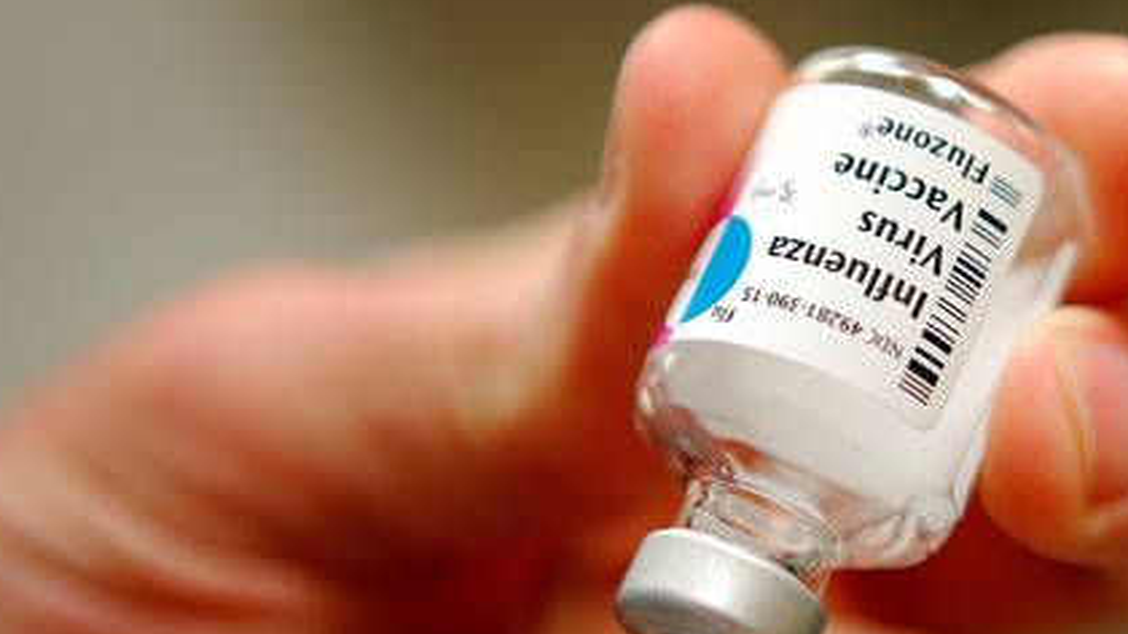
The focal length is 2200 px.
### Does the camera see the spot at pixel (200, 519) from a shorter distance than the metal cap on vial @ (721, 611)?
No.

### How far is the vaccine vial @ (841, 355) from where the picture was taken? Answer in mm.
143 millimeters.

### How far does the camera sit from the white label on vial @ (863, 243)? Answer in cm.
14.5 centimeters.

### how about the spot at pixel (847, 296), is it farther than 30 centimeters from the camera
No.

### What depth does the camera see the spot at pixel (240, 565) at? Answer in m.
0.218 meters.

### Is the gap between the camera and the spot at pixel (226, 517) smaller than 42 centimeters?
Yes.

